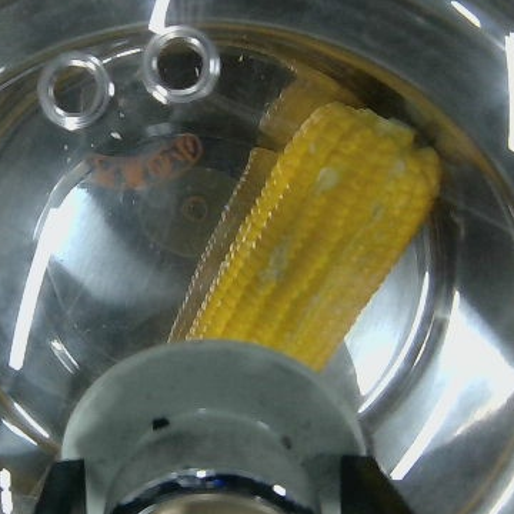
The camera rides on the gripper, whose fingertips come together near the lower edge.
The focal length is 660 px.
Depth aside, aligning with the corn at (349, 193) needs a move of 1.8 inches right and 2.8 inches up.
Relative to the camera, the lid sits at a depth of 10.1 inches.
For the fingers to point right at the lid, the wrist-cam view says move up.
